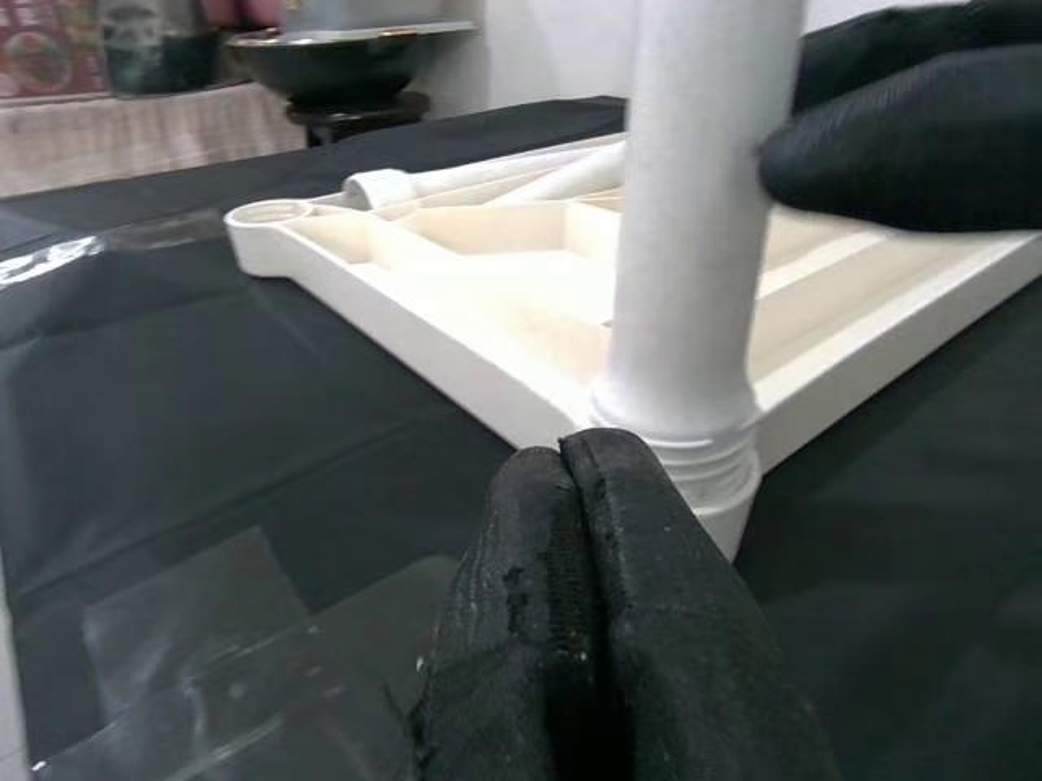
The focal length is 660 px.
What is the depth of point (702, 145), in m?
0.133
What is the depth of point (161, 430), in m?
0.267
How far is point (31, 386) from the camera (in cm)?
30.0
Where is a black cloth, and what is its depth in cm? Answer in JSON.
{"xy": [189, 405], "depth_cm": 28.1}
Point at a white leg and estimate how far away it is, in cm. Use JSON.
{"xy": [713, 57], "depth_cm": 12.5}
